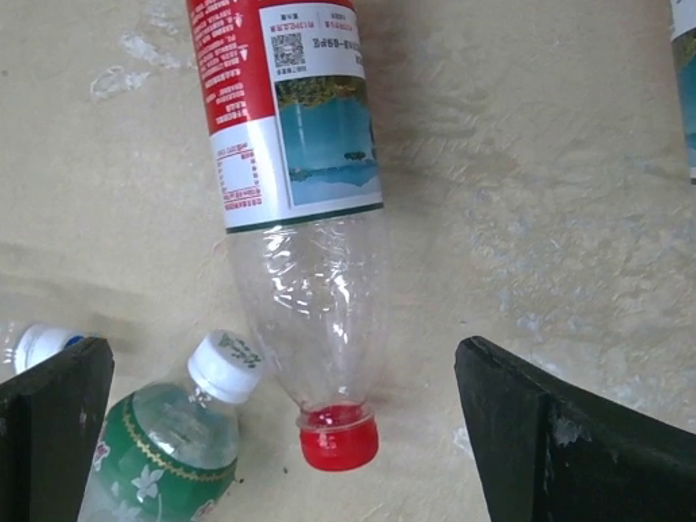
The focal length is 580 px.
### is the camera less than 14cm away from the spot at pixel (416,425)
no

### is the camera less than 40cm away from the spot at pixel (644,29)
yes

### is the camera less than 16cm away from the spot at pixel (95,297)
no

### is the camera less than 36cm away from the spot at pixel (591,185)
yes

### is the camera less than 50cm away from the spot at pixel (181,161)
yes

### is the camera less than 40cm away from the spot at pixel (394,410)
yes

